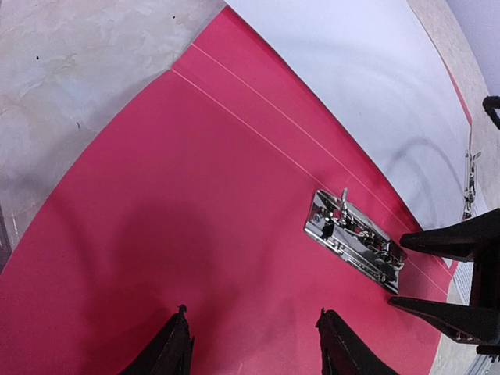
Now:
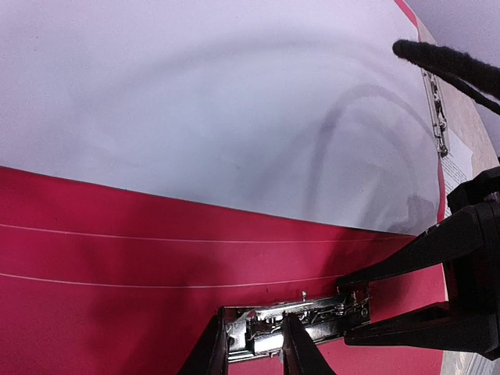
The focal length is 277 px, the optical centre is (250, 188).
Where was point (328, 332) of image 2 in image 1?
[376, 270]
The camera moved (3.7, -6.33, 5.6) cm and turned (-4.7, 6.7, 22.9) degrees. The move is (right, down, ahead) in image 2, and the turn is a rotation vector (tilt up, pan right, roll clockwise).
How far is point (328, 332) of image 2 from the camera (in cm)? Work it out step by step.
Same point in image 1: (376, 270)
Lens distortion: too large to triangulate
Estimated depth ~ 12.1 cm
